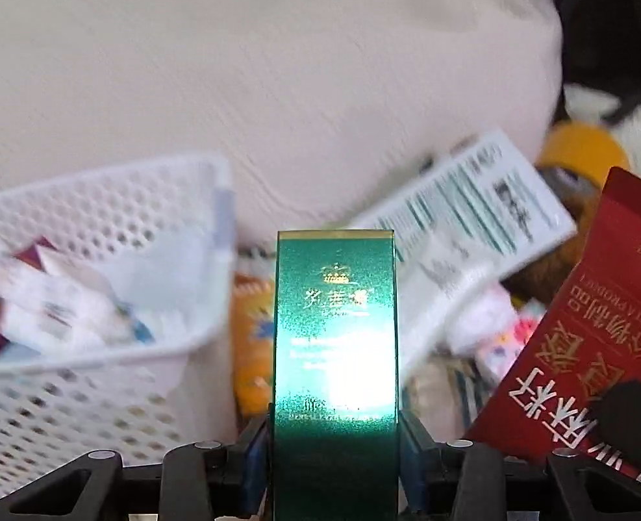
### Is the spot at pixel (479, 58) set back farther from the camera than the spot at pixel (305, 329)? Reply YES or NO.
YES.

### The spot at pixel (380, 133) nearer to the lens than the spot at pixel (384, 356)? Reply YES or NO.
NO.

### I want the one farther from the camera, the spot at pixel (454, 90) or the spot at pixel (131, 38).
The spot at pixel (454, 90).

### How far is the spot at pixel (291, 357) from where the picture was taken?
127 millimeters.

